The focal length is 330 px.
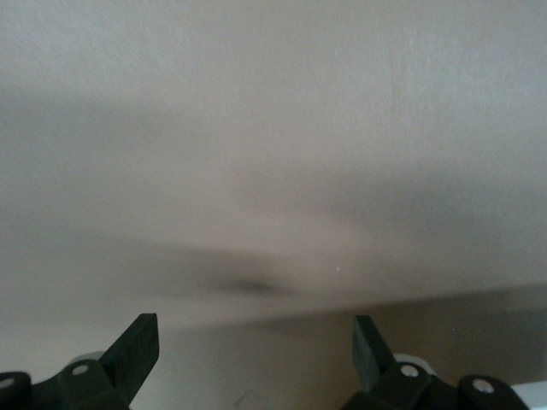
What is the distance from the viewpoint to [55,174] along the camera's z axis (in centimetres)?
18.7

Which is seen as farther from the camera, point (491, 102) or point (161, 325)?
point (161, 325)

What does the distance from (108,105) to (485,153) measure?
0.215m

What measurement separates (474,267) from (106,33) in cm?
25.7

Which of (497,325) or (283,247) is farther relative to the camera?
(497,325)

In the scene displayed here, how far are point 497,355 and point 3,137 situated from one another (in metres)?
0.348

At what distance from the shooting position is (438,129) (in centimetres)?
18.9

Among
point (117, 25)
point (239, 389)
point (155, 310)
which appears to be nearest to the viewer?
point (117, 25)

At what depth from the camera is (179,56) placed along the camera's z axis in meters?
0.172

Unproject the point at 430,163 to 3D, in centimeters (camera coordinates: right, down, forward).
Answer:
(9.1, -2.7, 19.5)

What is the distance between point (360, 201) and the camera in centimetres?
19.9

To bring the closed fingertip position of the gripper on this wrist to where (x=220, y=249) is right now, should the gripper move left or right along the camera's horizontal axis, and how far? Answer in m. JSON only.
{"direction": "left", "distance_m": 0.024}

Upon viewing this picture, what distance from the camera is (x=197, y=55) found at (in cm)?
17.2

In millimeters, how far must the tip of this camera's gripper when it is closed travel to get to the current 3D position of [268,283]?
50

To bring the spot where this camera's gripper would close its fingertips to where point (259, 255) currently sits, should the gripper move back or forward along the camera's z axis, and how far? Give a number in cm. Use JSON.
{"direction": "forward", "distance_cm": 4.2}

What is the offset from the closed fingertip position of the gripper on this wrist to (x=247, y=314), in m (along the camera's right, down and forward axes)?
(-0.009, 0.008, 0.054)

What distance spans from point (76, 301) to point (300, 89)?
0.190 metres

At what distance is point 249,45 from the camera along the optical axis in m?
0.172

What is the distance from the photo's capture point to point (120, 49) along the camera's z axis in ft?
0.557

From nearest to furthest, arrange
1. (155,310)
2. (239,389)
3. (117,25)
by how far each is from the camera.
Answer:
1. (117,25)
2. (155,310)
3. (239,389)

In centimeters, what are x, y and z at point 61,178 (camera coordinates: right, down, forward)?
(-12.2, -1.7, 18.7)

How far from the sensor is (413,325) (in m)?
0.227

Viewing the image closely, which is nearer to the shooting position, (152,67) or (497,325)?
(152,67)

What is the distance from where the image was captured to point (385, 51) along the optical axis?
0.176m

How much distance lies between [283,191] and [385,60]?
3.57 inches

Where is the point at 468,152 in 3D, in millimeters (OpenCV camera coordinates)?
(113, -33, 193)
